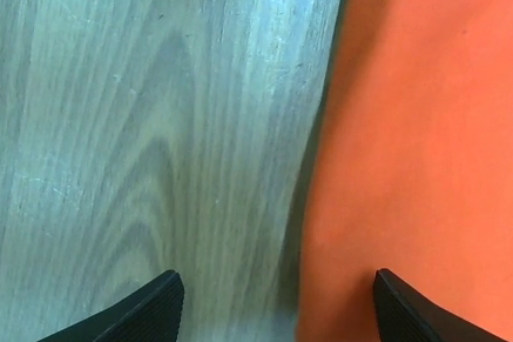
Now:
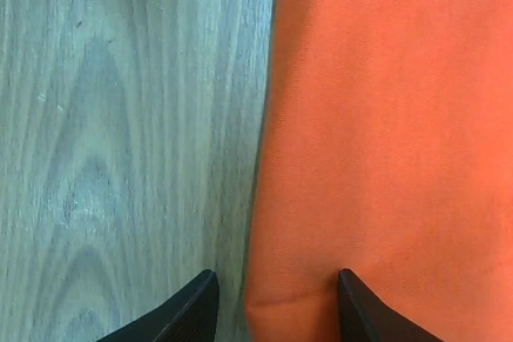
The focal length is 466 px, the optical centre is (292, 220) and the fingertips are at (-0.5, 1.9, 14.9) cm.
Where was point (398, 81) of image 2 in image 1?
[437, 102]
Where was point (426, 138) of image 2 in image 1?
[455, 153]
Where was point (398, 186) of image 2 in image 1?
[430, 195]
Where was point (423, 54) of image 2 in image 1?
[459, 82]
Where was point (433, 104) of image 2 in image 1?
[463, 126]
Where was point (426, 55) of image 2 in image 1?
[462, 84]
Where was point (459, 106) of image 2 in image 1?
[484, 130]
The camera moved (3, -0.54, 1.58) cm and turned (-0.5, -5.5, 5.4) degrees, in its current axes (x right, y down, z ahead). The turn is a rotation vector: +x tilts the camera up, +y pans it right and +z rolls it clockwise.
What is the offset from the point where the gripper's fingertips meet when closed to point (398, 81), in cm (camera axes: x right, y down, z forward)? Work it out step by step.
Match in image 1: (437, 102)
Lens distortion: small
Without the rotation = (437, 102) rotated by (0.5, 5.5, -5.4) degrees = (475, 78)
Disparity in x = 475 - 398 = 77 px
Pixels from centre = 475 - 292 = 183 px
Depth = (focal length · move right - pixels from centre · move ahead) / disparity = (466 · 3 - 183 · 1.58) / 77 = (1398 - 289.14) / 77 = 1108.86 / 77 = 14.4 cm
Right of the camera = (x - centre x) · depth / focal length = (398 - 292) · 14.4 / 466 = 3.3 cm
Down from the camera = (y - centre y) · depth / focal length = (81 - 220) · 14.4 / 466 = -4.3 cm
From the fingertips = (right, down, depth) - fingertips = (3.3, -4.3, 14.4) - (-0.5, 1.9, 14.9) = (3.8, -6.2, -0.5) cm
If I closed now, would that point be between the fingertips? no
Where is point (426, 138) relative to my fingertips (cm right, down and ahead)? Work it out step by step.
Match in image 1: (455, 153)
Lens distortion: small
Without the rotation = (455, 153) rotated by (0.5, 5.5, -5.4) degrees = (500, 128)
Disparity in x = 500 - 426 = 74 px
Pixels from centre = 500 - 292 = 208 px
Depth = (focal length · move right - pixels from centre · move ahead) / disparity = (466 · 3 - 208 · 1.58) / 74 = (1398 - 328.64) / 74 = 1069.36 / 74 = 14.5 cm
Right of the camera = (x - centre x) · depth / focal length = (426 - 292) · 14.5 / 466 = 4.2 cm
Down from the camera = (y - centre y) · depth / focal length = (138 - 220) · 14.5 / 466 = -2.6 cm
From the fingertips = (right, down, depth) - fingertips = (4.2, -2.6, 14.5) - (-0.5, 1.9, 14.9) = (4.7, -4.5, -0.4) cm
If I closed now, would that point be between the fingertips? no
